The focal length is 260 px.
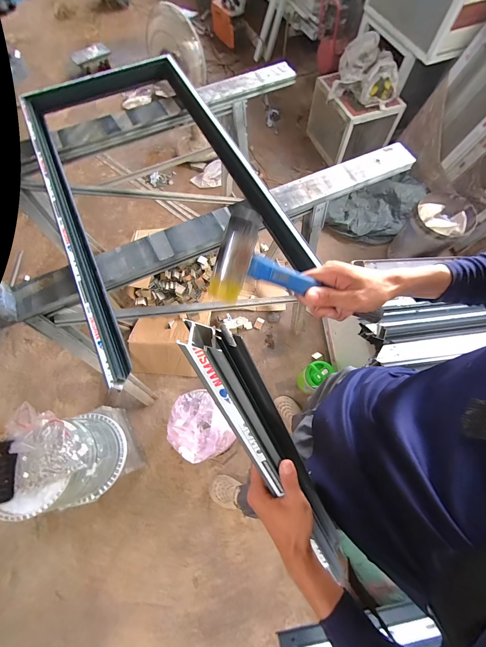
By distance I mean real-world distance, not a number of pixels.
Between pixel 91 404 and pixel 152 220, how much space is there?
118.6 cm

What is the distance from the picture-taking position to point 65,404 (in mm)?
1341

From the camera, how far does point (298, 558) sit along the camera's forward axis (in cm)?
32.3

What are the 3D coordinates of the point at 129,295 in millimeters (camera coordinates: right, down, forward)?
(-631, -157, 1443)

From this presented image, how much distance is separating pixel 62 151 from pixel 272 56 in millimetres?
2123

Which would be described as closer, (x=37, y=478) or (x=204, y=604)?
(x=37, y=478)

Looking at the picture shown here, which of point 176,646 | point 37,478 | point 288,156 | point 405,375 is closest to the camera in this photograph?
point 405,375

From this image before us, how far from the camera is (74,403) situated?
135.2cm

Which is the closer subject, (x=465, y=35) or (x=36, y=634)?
(x=36, y=634)

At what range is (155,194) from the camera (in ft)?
3.637

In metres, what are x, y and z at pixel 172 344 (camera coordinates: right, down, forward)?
(-0.377, 0.114, 1.388)

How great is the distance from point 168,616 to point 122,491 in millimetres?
518

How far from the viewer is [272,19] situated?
182.2cm

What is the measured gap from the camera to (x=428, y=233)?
1.281 metres

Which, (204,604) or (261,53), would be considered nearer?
(204,604)

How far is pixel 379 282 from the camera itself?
1.086 feet

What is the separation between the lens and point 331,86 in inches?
59.46

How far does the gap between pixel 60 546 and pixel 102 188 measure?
155.5 centimetres

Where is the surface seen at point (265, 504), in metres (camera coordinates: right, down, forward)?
(0.030, 0.240, 0.345)

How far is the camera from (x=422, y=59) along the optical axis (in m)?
1.323

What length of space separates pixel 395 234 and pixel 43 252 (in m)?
2.216

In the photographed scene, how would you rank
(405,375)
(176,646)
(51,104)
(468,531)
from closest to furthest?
(468,531)
(405,375)
(51,104)
(176,646)

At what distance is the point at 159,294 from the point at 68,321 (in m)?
0.698
